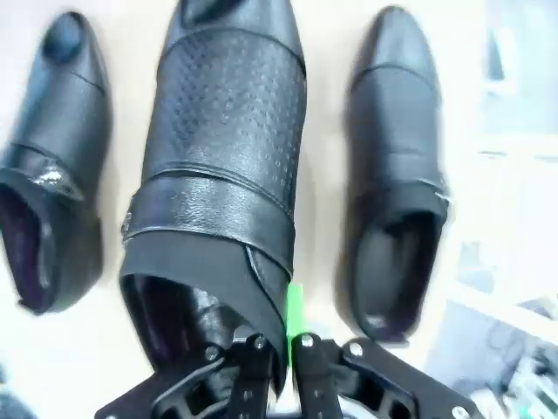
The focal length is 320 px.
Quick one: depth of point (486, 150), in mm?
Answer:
About 614 millimetres
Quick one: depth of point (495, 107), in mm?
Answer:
About 1033 millimetres
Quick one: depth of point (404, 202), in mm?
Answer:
About 176 millimetres
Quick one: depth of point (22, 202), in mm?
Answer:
About 207 millimetres
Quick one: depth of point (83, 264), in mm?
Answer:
About 233 millimetres
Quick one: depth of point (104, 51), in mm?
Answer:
About 236 millimetres
